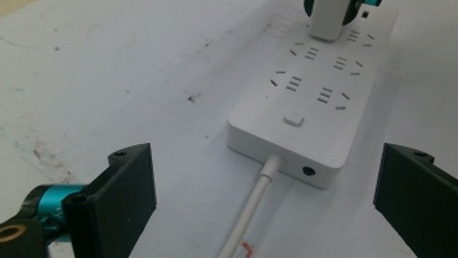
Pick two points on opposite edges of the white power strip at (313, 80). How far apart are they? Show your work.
Real size ≈ 7.9 cm
Opposite edges: (271, 65), (366, 101)
Size in pixels = √((366 - 271)² + (101 - 65)²) = 102 px
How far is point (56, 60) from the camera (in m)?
0.27
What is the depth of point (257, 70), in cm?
27.3
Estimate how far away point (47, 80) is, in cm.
25.9
